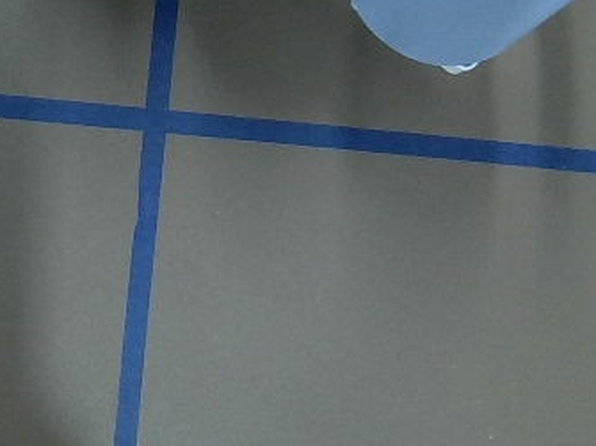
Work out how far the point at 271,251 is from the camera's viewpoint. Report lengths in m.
The depth is 0.365 m.

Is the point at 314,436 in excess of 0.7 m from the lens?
no

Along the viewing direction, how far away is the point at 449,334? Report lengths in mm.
Looks like 380 mm.

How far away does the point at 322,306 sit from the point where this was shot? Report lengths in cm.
Its depth is about 37.0 cm.

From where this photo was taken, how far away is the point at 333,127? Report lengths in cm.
36.6 cm or so.

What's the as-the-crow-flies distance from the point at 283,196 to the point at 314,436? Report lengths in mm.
Just about 109 mm.

